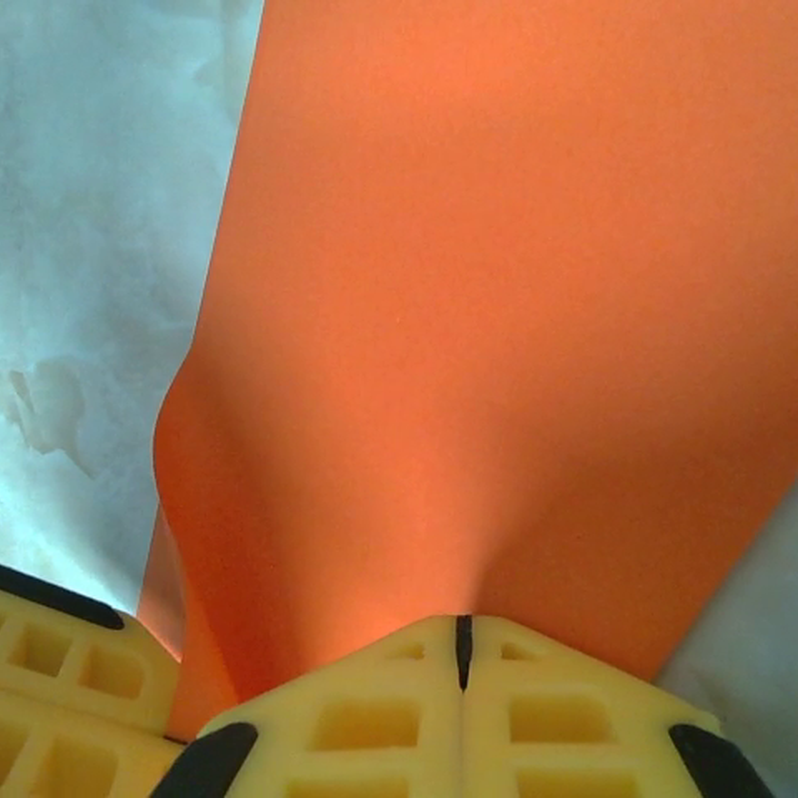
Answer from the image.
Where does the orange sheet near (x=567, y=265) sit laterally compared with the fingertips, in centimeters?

right 1.2 cm

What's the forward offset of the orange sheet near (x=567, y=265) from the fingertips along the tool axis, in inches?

roughly 0.4 in

